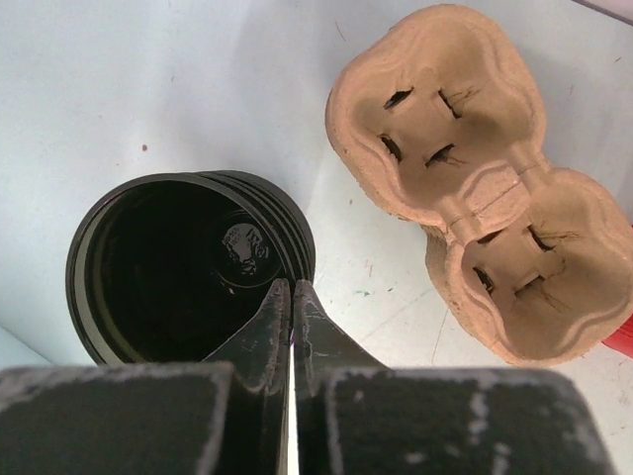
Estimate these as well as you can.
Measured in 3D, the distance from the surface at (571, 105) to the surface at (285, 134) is 21.4cm.
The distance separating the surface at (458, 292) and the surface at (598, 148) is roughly 18.5cm.
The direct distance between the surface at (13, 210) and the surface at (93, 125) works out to 8.5cm.
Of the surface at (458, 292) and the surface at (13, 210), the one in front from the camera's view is the surface at (458, 292).
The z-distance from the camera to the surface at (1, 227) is 29.3cm.
